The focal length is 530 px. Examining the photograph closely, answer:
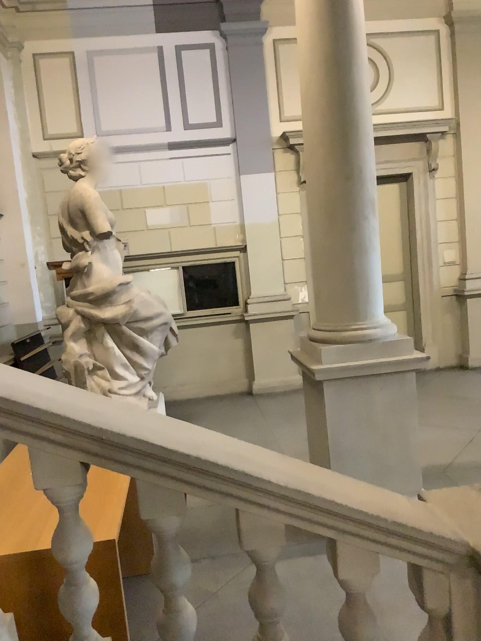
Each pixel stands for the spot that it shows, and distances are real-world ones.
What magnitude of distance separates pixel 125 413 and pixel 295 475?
1.69 ft

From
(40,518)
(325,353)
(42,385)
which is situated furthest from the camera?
(325,353)

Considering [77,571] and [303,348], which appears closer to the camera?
[77,571]

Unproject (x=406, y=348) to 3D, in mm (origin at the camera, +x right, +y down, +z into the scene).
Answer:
(1251, 224, 4055)

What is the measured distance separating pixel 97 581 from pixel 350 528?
1.12m

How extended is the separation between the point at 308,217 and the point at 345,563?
287 centimetres

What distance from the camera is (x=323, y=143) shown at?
394 centimetres

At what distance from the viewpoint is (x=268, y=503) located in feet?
4.90

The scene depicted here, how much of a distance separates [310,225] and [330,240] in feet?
0.62

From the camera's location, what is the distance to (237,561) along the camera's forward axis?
380 centimetres

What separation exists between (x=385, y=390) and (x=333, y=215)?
139 centimetres

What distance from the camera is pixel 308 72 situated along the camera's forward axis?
12.8 ft

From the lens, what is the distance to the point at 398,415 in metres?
4.11

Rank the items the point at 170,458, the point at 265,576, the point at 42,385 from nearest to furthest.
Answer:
1. the point at 170,458
2. the point at 42,385
3. the point at 265,576

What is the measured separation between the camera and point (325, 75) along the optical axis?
12.7ft

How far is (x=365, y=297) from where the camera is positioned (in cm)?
406

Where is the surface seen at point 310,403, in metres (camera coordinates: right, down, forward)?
(0.52, 0.64, 4.00)

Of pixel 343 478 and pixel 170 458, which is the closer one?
pixel 170 458

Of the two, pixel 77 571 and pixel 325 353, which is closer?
pixel 77 571

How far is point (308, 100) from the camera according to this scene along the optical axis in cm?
392

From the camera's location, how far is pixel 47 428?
1382 mm

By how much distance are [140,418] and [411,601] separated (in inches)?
79.3

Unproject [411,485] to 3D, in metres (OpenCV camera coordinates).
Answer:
(1.33, 1.31, 4.18)
